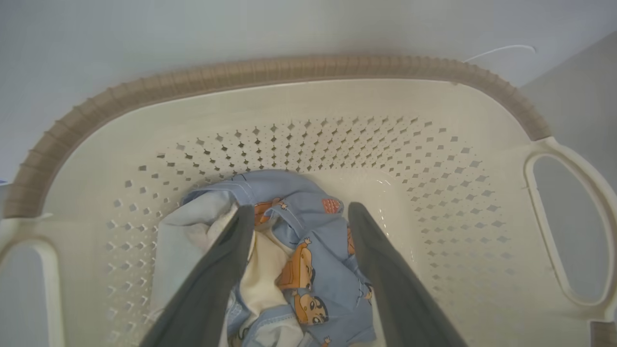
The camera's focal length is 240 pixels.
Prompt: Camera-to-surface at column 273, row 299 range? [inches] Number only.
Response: 7.2

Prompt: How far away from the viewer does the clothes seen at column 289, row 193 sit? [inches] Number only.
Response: 8.5

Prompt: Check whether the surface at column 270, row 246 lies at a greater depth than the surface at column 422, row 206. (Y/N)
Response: N

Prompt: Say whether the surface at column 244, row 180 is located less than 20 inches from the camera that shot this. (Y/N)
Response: Y

